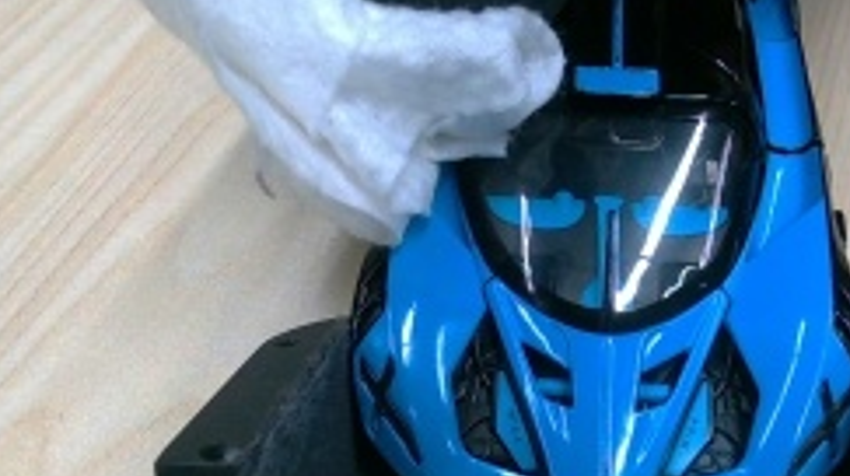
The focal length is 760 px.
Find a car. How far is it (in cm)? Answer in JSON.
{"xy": [610, 316], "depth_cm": 8.7}
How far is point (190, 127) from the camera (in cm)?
14.5
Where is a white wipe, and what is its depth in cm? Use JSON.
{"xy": [379, 89], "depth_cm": 9.0}
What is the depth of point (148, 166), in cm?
14.1
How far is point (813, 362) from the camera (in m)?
0.084
